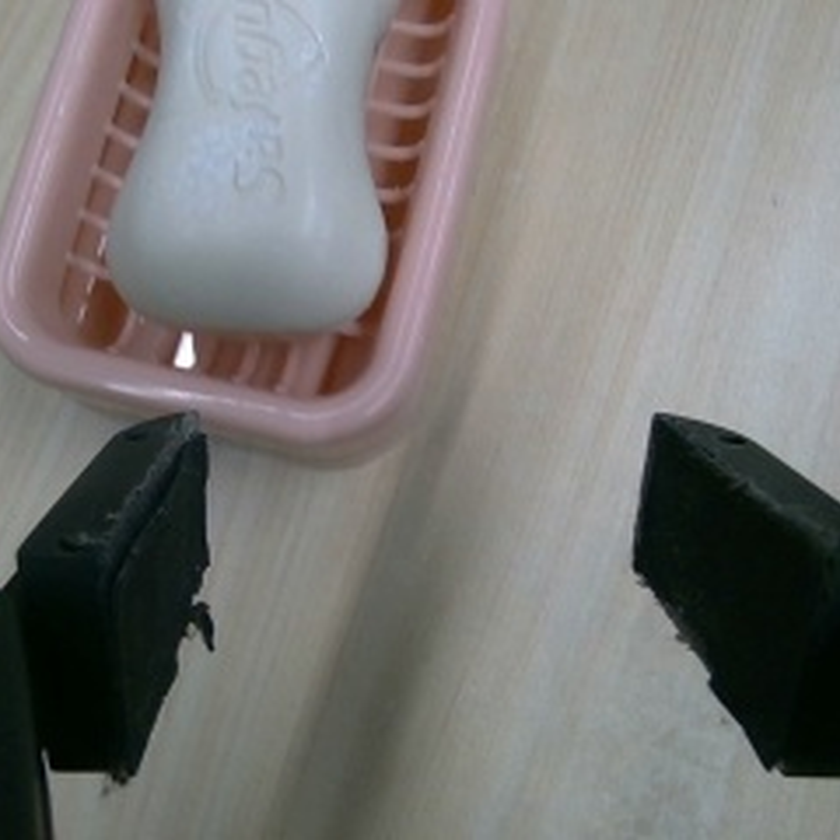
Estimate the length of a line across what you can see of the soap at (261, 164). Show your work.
True size ≈ 4.1 cm
Endpoints: (134, 159), (368, 169)
Size in the image = sqrt((368 - 134)^2 + (169 - 159)^2) = 234 px
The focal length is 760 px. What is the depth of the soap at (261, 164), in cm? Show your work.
Depth = focal length * true size / size in the image = 760 * 4.1 / 234 = 13.3 cm
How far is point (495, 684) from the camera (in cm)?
15.9
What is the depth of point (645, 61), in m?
0.177
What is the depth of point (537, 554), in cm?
16.2
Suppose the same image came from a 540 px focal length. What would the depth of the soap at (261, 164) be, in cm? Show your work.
Depth = focal length * true size / size in the image = 540 * 4.1 / 234 = 9.5 cm
